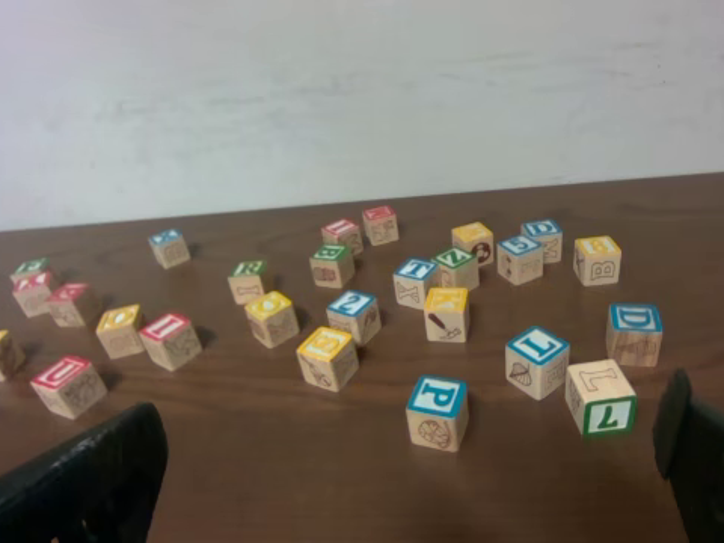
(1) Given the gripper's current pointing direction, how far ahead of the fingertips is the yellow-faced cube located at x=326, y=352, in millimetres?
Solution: About 209 millimetres
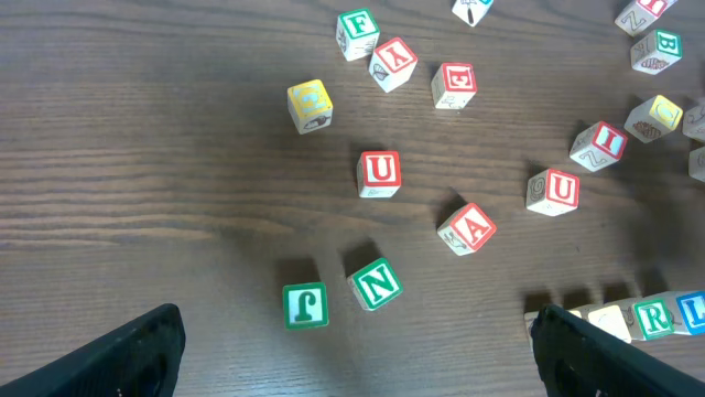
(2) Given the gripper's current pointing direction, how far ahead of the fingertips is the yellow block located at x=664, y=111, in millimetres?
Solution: About 279 millimetres
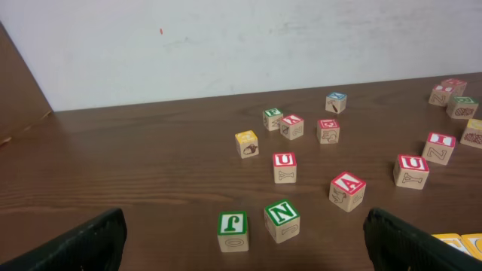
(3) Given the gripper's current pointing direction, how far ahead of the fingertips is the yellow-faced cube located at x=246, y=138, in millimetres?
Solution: About 276 millimetres
